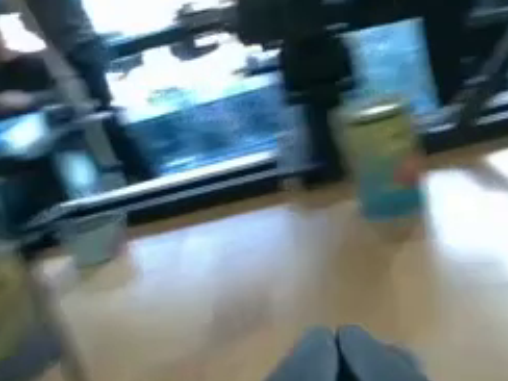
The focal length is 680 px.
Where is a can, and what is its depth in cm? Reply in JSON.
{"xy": [382, 150], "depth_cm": 57.8}
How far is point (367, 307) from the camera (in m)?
0.473
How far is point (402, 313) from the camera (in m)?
0.452
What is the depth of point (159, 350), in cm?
49.4
